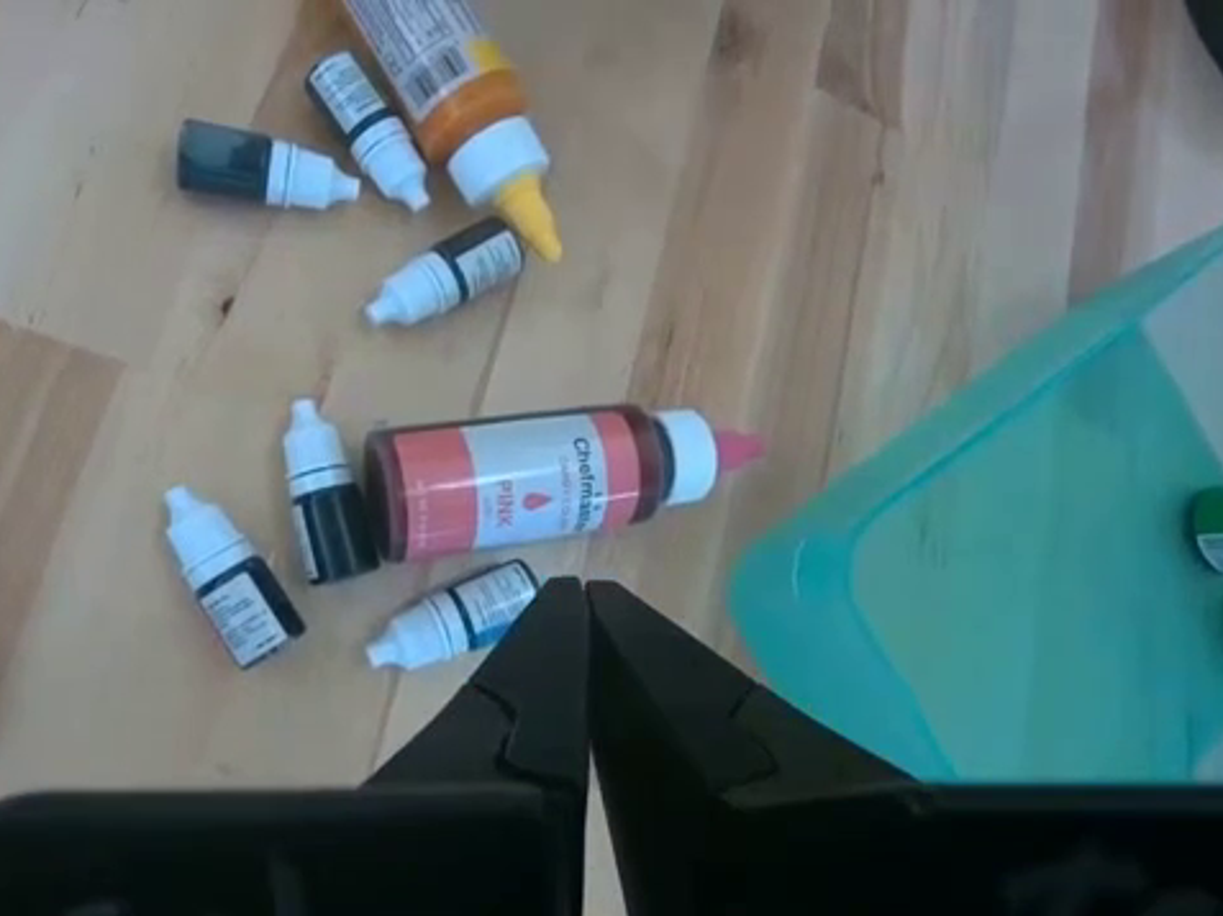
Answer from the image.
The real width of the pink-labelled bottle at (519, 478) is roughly 34 millimeters.
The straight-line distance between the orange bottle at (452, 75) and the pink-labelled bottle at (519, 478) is 114 millimeters.
